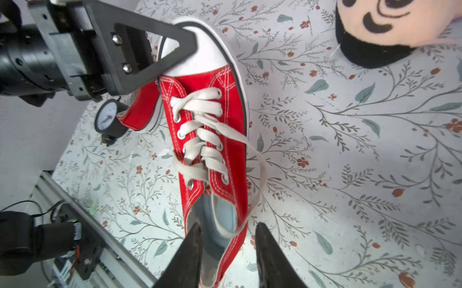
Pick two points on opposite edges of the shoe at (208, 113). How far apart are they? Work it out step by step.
Actual size ≈ 21.7 cm
Edge pixels: (190, 17), (236, 253)
Size in the image = √((236 − 190)² + (253 − 17)²) = 240 px
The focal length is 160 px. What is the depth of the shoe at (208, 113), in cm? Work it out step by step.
Distance from the camera = focal length × actual size ÷ size in the image = 160 × 21.7 ÷ 240 = 14.5 cm
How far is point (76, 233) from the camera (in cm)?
34.7
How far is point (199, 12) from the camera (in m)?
0.43
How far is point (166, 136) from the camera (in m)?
0.35
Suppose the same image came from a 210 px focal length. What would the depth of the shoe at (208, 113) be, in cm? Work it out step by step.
Distance from the camera = focal length × actual size ÷ size in the image = 210 × 21.7 ÷ 240 = 19.0 cm
